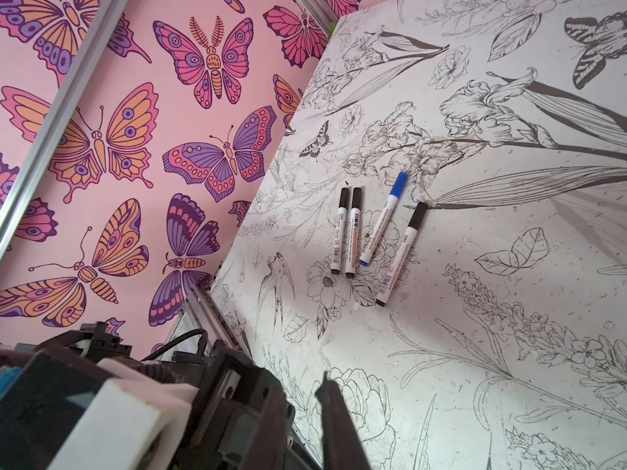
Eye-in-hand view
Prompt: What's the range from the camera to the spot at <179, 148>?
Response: 64.3 centimetres.

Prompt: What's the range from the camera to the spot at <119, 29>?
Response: 52.7 centimetres.

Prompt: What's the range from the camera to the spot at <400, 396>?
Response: 33.8 centimetres.

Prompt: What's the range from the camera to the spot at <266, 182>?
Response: 69.2 centimetres.

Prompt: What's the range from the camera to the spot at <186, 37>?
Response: 59.3 centimetres.

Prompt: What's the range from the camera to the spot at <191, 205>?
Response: 69.6 centimetres.

